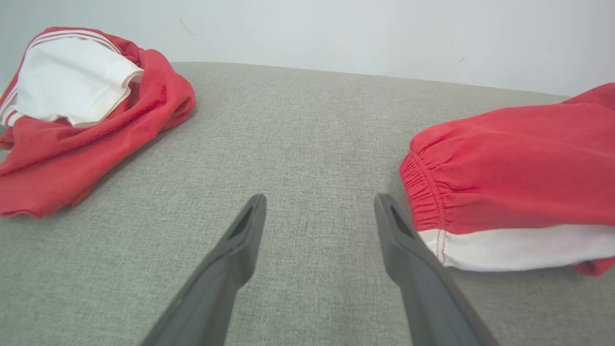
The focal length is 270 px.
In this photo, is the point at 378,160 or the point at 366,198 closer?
the point at 366,198

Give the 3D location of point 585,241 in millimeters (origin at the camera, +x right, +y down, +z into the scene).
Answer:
(162, 39, 141)

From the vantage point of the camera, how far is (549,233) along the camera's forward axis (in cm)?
14.6

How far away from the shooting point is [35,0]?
61.1 cm

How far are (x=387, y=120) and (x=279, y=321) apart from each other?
0.733ft

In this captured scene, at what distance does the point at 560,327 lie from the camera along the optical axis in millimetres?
139

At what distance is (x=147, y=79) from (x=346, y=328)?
290 mm

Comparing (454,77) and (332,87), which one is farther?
(454,77)

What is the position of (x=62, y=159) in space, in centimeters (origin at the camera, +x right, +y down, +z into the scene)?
(-19.1, -1.0, 21.2)

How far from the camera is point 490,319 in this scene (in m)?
0.143

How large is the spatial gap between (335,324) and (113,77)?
29.9cm

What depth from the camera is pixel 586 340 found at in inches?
5.27

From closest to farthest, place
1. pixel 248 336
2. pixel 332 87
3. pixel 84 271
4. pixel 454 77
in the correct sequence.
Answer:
pixel 248 336, pixel 84 271, pixel 332 87, pixel 454 77

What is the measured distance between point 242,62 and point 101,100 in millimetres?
425

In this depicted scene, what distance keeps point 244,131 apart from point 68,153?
5.63 inches

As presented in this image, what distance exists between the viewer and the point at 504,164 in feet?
0.498

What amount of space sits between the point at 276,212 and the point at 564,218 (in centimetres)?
17.4

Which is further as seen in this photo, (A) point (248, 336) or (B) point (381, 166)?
(B) point (381, 166)

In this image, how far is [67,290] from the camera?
154 mm

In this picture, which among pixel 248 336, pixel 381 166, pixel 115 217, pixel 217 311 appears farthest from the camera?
pixel 381 166

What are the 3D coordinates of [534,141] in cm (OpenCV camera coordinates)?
(14.2, -2.0, 16.1)

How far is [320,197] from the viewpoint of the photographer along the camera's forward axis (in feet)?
0.668

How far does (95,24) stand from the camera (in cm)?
62.8
